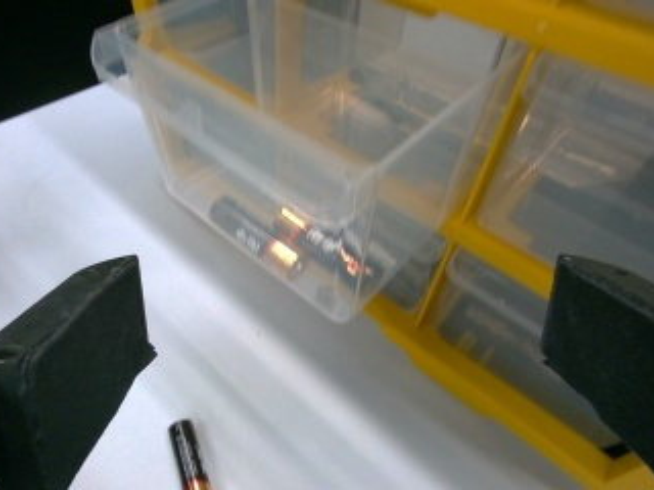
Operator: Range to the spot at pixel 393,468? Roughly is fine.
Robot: That's 0.25 m.
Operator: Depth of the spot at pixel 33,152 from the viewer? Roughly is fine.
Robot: 0.41 m or so.
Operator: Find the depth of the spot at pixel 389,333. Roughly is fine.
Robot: 0.29 m, roughly.
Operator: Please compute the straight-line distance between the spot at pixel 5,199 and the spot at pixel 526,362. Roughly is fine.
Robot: It's about 0.42 m.
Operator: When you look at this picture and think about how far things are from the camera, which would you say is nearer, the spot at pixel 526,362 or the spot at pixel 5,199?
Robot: Looks like the spot at pixel 526,362.
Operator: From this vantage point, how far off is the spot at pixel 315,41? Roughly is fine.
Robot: Its depth is about 0.19 m.
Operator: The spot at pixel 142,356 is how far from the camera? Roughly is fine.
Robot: 0.09 m from the camera.
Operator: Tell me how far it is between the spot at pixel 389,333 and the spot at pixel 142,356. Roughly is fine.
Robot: Approximately 0.22 m.
